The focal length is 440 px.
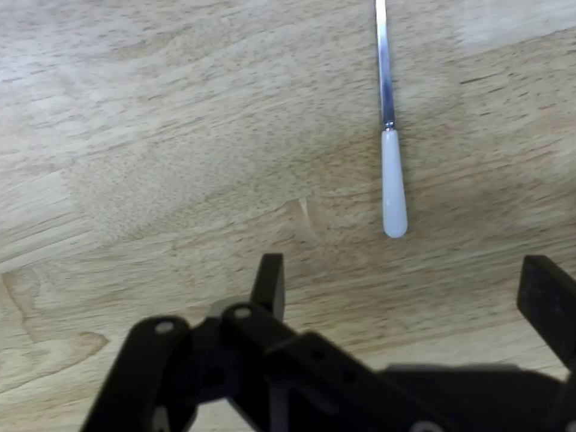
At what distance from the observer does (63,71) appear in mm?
247

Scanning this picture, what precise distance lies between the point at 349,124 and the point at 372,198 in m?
0.044

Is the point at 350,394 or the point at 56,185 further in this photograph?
the point at 56,185

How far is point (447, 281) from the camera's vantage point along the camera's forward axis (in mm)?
260

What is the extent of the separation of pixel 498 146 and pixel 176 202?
7.27 inches

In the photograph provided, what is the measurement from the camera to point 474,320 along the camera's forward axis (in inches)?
10.47

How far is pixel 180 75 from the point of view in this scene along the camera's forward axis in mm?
240

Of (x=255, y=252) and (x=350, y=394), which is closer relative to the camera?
(x=350, y=394)

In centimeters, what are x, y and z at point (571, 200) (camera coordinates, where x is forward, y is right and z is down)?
(23.7, 16.0, -0.9)

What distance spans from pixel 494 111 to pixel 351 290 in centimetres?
13.1

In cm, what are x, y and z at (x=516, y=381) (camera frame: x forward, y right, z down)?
(9.0, 4.8, 3.5)

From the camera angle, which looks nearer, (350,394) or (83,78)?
(350,394)

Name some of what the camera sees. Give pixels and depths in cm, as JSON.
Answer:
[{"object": "spoon", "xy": [393, 174], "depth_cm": 23.6}]

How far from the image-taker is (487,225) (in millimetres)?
247

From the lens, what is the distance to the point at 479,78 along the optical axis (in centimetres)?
22.4

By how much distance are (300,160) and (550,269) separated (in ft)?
0.471

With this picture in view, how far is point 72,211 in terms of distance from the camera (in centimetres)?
27.1

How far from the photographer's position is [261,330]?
4.28 inches
